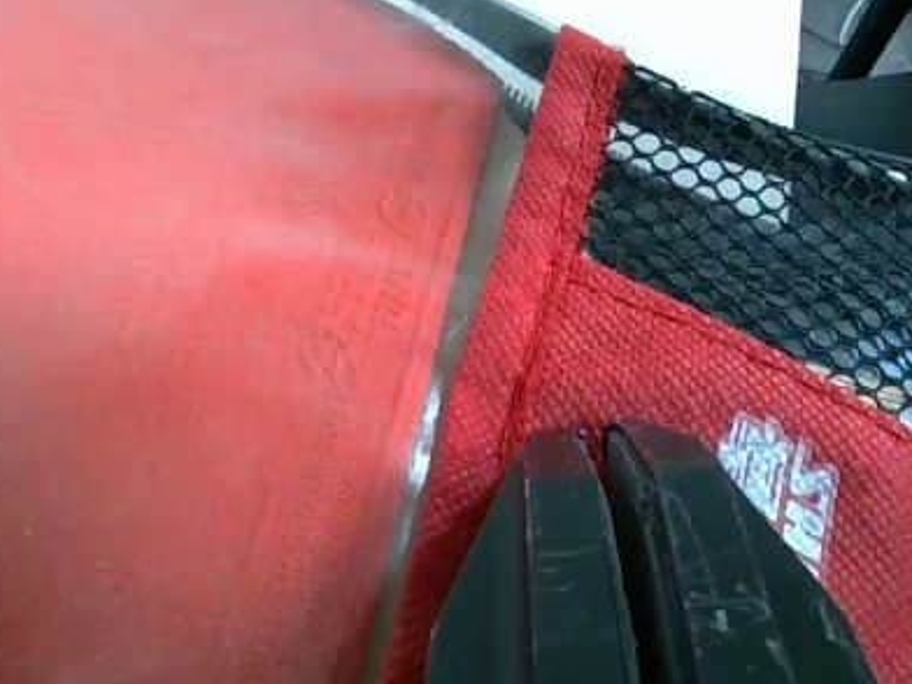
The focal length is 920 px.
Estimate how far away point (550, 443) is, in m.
0.09
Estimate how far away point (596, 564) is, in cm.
7.0
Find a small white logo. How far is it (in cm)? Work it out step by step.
Location: (775, 471)
Endpoints: (736, 420), (830, 529)
Size in pixels = √((830 - 736)² + (529 - 420)²) = 144 px
True size ≈ 1.7 cm
Distance from the camera = focal length · true size / size in pixels = 920 · 1.7 / 144 = 10.9 cm
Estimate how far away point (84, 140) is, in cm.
11.1
